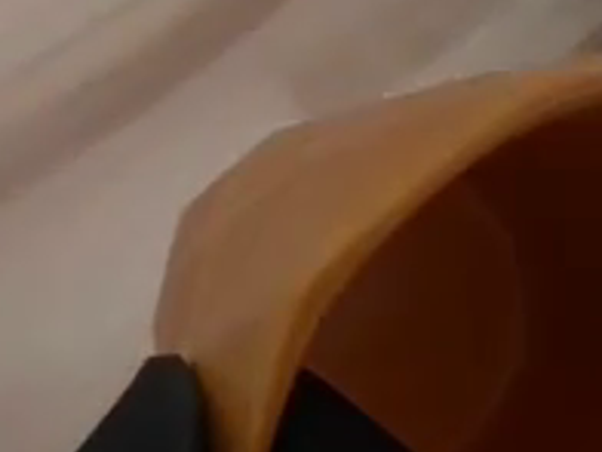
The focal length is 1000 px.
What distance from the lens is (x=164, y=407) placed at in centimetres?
8.8

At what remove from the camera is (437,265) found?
182mm

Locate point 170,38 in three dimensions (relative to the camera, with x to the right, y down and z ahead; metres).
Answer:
(-0.067, -0.094, 0.497)

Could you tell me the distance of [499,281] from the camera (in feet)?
0.606

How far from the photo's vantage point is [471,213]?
184 mm

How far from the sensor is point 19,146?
1.492 feet

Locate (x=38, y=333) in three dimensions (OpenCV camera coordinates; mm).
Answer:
(-119, 49, 439)

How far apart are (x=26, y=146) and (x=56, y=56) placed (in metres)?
0.048

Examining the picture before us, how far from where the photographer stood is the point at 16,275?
0.441m

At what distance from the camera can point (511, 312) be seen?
18.5 cm

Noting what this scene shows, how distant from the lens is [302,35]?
0.526 m

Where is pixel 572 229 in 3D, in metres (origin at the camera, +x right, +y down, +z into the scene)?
(0.043, 0.001, 0.170)

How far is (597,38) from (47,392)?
0.368 metres

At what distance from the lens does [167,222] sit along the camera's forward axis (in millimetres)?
474

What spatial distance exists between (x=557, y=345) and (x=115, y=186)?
32.1cm
